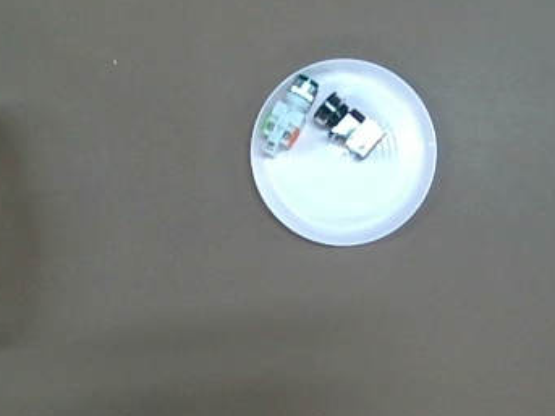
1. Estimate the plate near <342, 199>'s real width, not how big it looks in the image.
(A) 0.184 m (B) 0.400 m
A
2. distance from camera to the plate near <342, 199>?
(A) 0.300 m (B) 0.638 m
B
